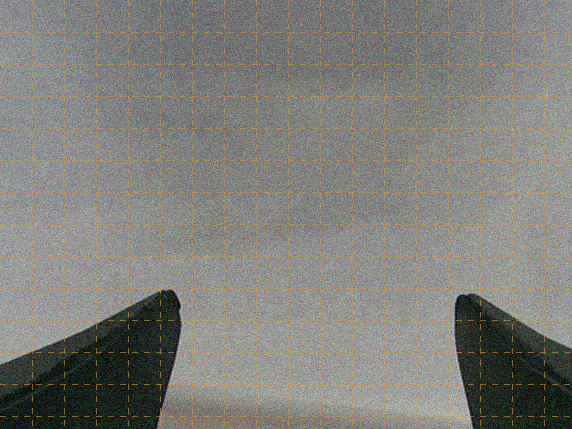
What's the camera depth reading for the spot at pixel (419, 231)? That's 213 millimeters.
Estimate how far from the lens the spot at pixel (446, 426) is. Roughly 325 millimeters.
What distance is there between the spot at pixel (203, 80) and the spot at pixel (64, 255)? Somewhere around 92 millimeters.
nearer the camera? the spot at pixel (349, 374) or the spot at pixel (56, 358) Looks like the spot at pixel (56, 358).
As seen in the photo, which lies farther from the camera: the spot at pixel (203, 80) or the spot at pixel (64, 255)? The spot at pixel (64, 255) lies farther out.
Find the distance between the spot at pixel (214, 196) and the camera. Estimated at 196 millimeters.
